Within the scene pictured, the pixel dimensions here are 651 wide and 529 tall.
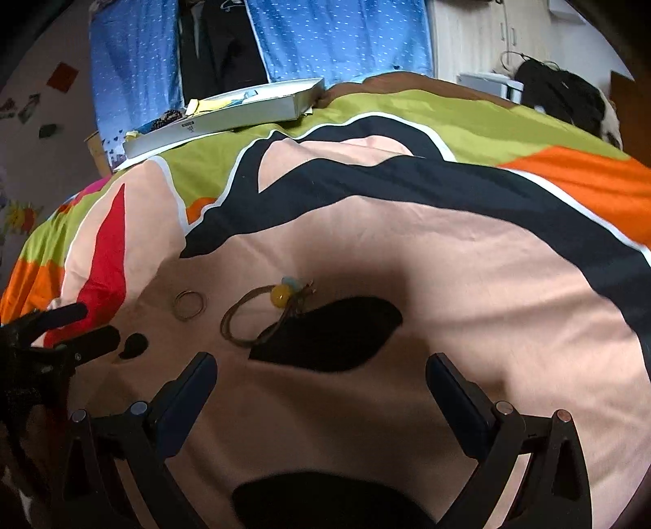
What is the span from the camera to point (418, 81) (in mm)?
341

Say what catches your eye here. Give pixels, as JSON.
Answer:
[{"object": "corded bracelet", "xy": [261, 315]}]

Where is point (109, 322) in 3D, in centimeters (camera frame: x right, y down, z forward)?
(-22.3, 4.1, 19.0)

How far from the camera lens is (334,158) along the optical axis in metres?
0.22

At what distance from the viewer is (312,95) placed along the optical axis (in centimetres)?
30.4

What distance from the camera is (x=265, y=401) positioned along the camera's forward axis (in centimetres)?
12.0

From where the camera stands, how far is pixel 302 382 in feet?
0.42

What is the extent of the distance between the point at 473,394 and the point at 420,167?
201mm

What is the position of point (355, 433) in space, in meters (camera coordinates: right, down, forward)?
(0.016, 0.070, 0.102)

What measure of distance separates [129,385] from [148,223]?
0.717 feet

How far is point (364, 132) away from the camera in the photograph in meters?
0.26

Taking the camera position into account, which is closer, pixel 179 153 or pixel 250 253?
pixel 250 253

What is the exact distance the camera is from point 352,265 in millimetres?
180

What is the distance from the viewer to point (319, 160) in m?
0.21

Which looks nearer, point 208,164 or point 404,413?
point 404,413

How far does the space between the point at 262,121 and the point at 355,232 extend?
223mm

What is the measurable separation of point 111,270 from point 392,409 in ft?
1.14

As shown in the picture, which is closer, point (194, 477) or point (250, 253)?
point (194, 477)
